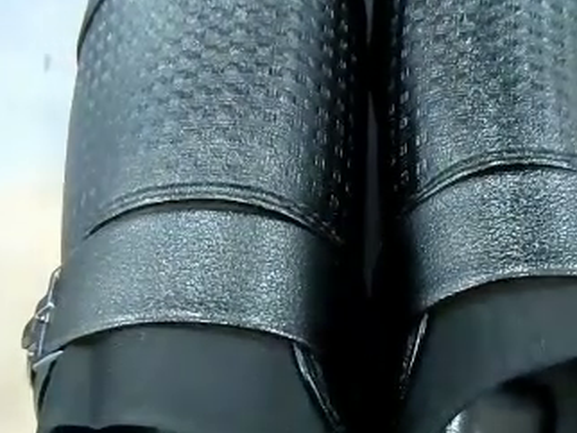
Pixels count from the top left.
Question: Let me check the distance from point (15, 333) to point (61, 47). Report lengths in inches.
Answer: 43.1

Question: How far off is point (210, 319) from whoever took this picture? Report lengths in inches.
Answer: 4.1

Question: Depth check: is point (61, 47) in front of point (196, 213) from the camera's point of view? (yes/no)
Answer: no

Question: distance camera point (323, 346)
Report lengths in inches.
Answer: 4.3

